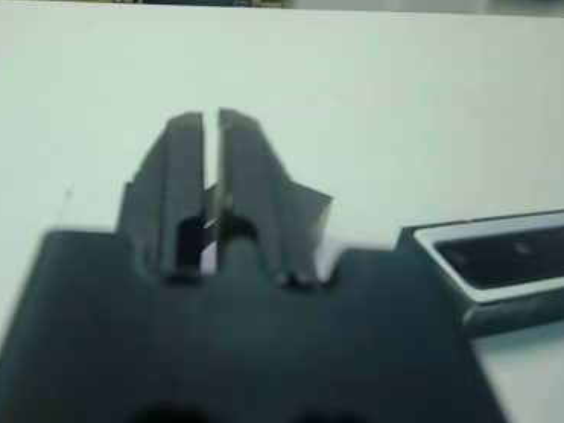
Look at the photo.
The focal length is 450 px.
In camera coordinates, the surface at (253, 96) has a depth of 38.1 centimeters.
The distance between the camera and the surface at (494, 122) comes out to 39.8 centimeters.
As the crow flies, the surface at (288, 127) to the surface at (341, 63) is 17.7 centimeters.
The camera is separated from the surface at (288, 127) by 34.2 centimeters.
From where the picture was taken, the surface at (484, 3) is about 257.9 centimeters away.
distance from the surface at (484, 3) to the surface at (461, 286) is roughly 285.5 centimeters
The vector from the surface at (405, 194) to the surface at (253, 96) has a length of 16.0 centimeters.
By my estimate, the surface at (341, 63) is 48.0 centimeters from the camera.
